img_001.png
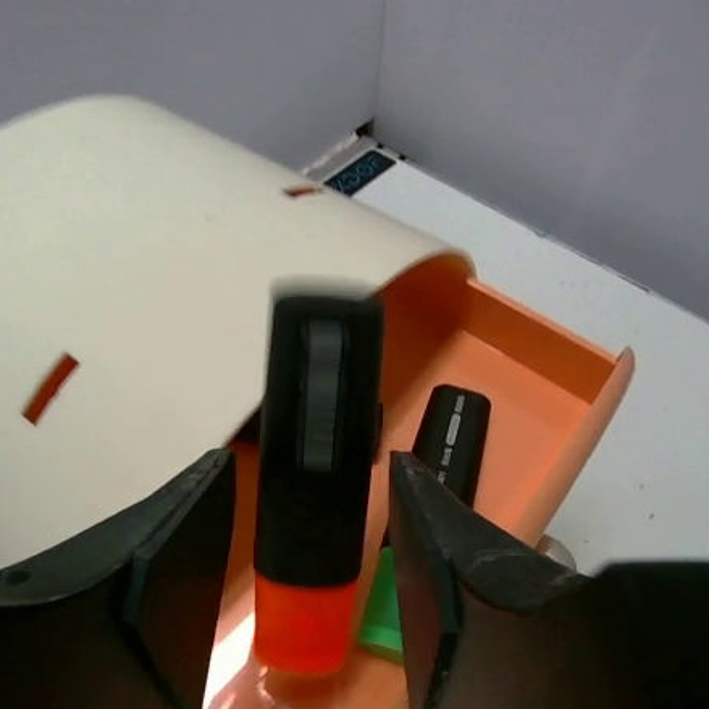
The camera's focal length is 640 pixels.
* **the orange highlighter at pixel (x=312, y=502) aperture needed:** 1 inch.
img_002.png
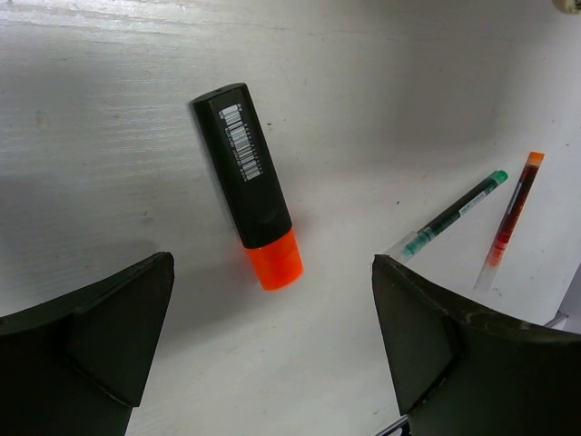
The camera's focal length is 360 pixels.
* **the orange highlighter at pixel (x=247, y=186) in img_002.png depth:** 6 inches.
